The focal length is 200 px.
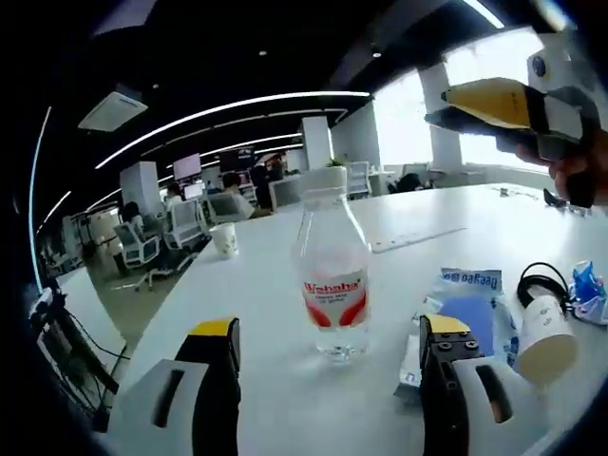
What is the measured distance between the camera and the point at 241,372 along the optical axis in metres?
0.17

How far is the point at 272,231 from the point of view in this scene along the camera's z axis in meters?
0.67

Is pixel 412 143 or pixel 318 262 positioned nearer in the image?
pixel 318 262

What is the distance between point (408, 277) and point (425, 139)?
3475mm

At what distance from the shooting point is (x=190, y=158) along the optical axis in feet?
8.25

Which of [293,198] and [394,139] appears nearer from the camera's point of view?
[293,198]

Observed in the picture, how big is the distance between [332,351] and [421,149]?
145.97 inches

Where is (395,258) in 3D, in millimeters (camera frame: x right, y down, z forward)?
(138, 47, 366)

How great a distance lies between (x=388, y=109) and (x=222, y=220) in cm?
384.4

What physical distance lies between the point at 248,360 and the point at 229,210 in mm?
2213

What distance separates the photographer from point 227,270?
0.42 metres

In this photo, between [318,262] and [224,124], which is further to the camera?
[224,124]

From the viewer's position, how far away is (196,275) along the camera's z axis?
0.41 m

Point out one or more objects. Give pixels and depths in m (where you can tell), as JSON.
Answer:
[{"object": "water bottle", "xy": [330, 274]}, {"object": "white table", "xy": [285, 285], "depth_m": 0.336}]

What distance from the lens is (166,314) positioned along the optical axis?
0.26m

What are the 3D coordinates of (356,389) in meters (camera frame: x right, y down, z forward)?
(0.030, 0.140, 0.139)

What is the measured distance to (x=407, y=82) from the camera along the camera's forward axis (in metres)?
2.67

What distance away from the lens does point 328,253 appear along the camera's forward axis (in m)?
0.13
